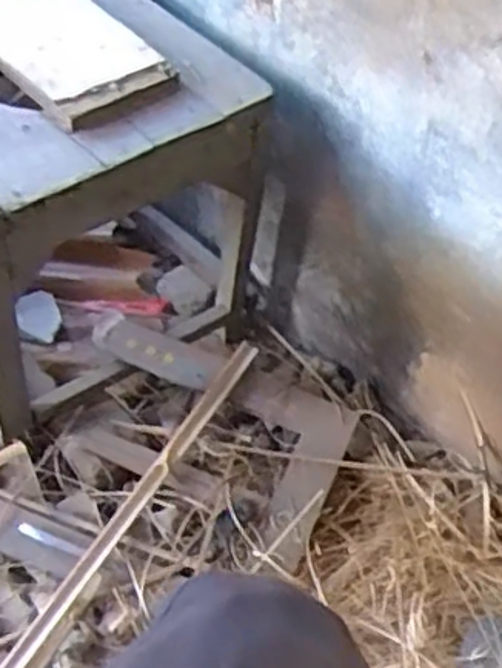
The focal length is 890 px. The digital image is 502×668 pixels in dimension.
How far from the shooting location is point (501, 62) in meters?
0.933

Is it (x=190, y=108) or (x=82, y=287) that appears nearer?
(x=190, y=108)

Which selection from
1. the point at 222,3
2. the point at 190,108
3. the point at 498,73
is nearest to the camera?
the point at 498,73

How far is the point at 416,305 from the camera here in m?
1.268

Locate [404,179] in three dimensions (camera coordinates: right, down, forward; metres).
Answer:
(0.185, -0.181, 1.120)

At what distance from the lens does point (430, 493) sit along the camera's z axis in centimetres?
117.7

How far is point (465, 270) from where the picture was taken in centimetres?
117.0

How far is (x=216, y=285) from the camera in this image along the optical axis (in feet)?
4.567

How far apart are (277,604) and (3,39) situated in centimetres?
84.6

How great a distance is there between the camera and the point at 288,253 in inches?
53.79

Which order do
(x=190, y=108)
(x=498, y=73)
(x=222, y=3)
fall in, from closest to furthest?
(x=498, y=73), (x=190, y=108), (x=222, y=3)

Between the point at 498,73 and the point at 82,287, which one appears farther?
the point at 82,287

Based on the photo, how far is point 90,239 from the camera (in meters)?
1.464

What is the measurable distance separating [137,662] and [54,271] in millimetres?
1048

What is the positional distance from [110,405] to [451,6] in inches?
25.47

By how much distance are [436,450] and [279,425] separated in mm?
229

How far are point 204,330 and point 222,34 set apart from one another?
1.316ft

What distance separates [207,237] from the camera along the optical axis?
1.452 m

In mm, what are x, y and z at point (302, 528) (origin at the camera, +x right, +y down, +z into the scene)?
(67, 252, 1120)

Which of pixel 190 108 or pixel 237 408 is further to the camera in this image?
pixel 237 408

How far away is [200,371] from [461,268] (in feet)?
1.261

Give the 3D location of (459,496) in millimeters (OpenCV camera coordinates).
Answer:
(279, 218, 1169)

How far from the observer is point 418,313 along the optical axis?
1.277 m
